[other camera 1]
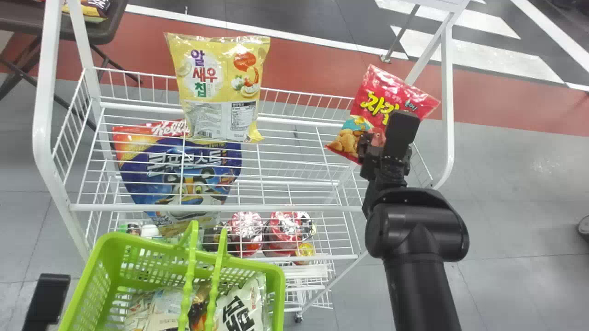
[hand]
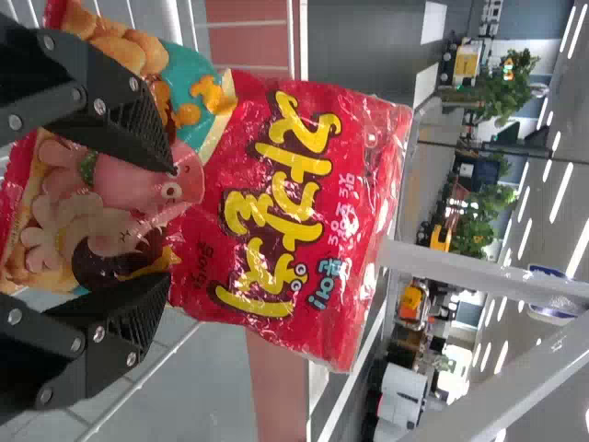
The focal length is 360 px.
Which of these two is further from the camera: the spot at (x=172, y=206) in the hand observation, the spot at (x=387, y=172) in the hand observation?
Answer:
spot at (x=387, y=172) in the hand observation
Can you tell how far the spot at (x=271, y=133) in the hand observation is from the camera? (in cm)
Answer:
18.4
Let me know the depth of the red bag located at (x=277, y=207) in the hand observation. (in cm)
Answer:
18.4
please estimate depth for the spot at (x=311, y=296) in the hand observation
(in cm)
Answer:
19.2
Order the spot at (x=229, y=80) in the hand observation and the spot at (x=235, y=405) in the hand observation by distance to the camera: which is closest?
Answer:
spot at (x=229, y=80) in the hand observation
